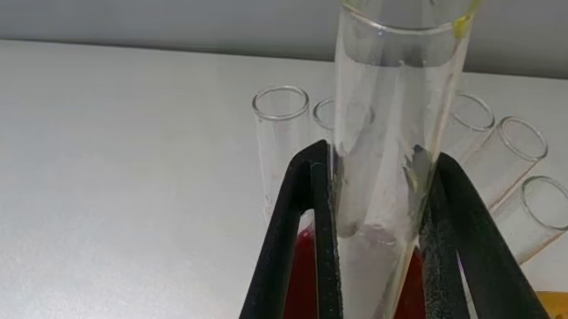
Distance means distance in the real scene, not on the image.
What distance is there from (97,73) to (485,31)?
0.268m

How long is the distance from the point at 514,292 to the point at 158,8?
13.37 inches

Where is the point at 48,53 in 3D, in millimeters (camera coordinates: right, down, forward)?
(-166, -75, 417)

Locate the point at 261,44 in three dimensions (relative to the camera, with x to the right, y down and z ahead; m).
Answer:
(-0.015, -0.081, 0.404)

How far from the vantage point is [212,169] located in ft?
1.208

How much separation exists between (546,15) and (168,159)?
0.260 meters

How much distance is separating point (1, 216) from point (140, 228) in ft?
0.282

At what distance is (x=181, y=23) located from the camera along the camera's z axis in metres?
0.393

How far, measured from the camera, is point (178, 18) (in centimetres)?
38.9

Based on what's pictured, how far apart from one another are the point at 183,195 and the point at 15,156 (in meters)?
0.114

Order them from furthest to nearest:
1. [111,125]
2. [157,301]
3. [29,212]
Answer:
1. [111,125]
2. [29,212]
3. [157,301]

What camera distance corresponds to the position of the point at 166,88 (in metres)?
0.399

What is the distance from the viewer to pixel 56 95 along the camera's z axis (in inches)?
15.71

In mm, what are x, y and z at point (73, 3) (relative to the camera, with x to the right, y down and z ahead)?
(-137, -102, 384)

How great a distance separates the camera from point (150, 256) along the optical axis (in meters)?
0.342

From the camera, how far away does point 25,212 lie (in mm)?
358

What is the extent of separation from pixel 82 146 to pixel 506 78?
0.958 ft

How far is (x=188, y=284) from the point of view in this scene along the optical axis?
333mm

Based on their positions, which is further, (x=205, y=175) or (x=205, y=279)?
(x=205, y=175)

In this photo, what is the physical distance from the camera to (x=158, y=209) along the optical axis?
35.6 cm

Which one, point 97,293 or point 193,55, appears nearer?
point 97,293

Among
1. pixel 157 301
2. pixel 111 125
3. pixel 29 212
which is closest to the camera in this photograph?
pixel 157 301

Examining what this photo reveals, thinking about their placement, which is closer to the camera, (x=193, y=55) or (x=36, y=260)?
(x=36, y=260)
